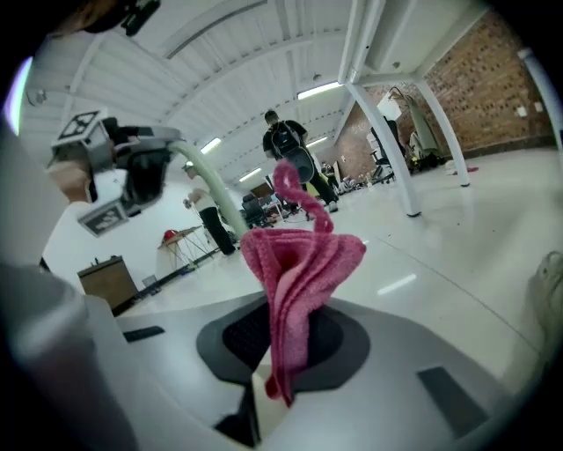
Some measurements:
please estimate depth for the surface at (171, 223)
It's about 2.695 m away.
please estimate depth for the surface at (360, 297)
It's about 0.275 m away.
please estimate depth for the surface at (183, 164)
It's about 3.221 m away.
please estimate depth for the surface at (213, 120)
It's about 2.378 m away.
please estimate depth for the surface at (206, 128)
It's about 2.498 m away.
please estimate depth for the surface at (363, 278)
It's about 0.330 m away.
